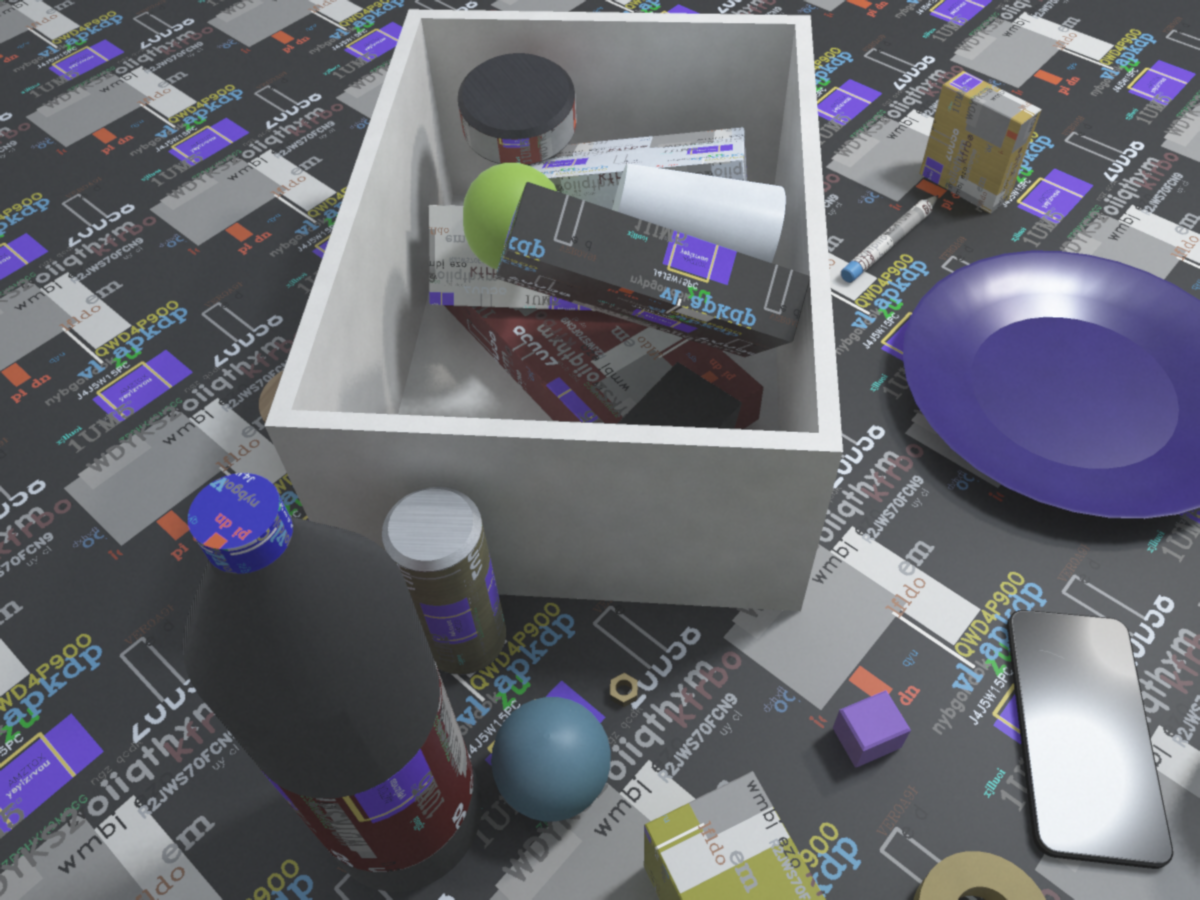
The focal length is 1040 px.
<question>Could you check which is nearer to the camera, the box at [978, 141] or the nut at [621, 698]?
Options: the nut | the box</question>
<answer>the nut</answer>
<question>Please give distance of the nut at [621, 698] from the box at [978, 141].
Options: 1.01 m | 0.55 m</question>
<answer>0.55 m</answer>
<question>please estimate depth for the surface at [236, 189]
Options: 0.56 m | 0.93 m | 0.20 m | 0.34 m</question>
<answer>0.93 m</answer>
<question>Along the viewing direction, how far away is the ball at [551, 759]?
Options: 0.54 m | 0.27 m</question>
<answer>0.54 m</answer>
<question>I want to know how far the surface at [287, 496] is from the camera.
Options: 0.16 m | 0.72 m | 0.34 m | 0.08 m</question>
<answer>0.72 m</answer>
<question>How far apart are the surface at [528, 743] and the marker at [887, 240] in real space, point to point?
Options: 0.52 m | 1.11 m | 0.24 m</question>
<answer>0.52 m</answer>
